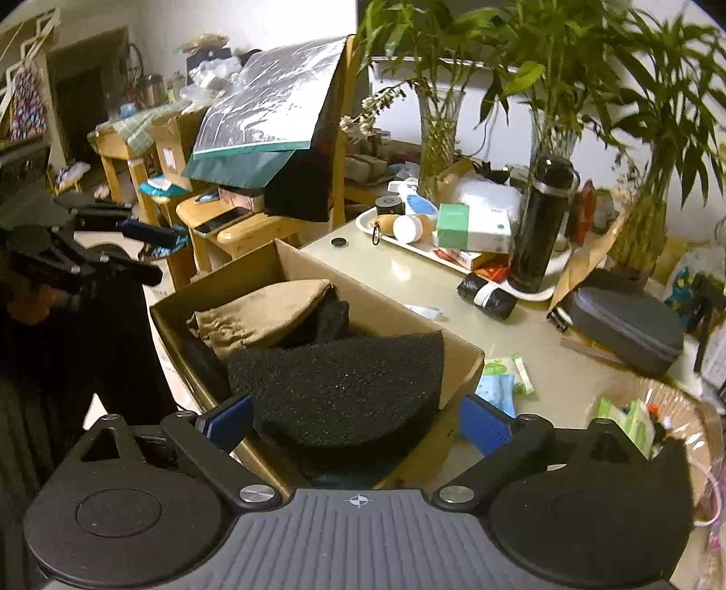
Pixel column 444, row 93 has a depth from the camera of 57.3 cm.
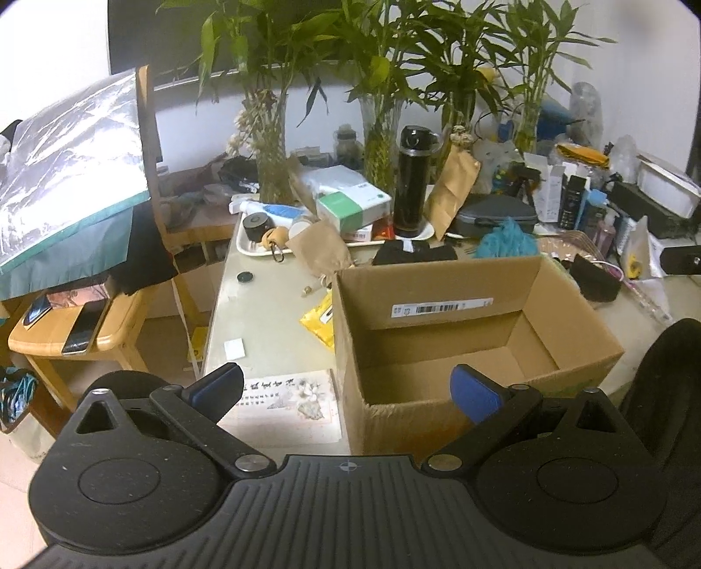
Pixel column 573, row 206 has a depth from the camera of 68.1 cm.
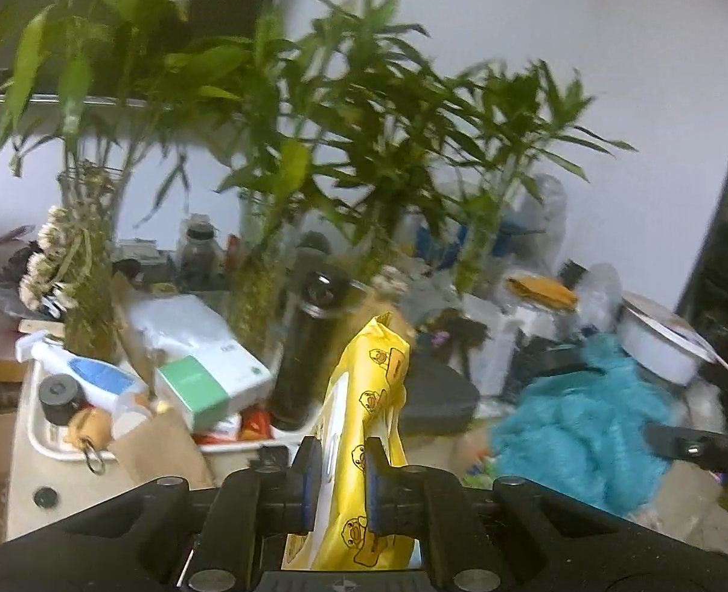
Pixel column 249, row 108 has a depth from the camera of 54.0 cm.
